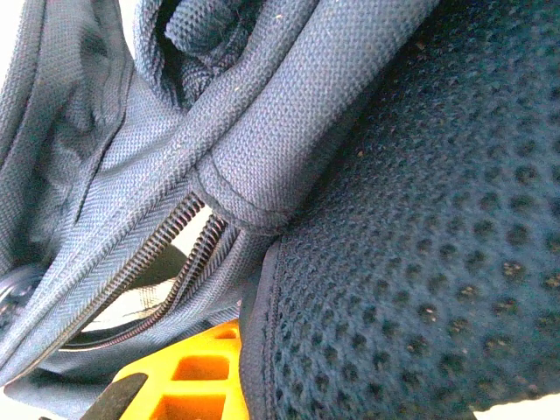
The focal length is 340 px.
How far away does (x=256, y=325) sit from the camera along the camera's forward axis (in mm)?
74

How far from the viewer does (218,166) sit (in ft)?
0.270

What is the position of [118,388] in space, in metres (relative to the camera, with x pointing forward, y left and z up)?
(0.059, 0.029, -0.031)

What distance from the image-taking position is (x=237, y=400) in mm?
56

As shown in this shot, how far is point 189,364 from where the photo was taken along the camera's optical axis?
7.2 centimetres

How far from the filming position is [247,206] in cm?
8.6

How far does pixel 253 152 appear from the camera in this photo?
0.082 m

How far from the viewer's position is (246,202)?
0.086 metres

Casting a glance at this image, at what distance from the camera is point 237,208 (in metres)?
0.086

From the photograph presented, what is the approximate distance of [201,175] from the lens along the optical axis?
0.083 meters
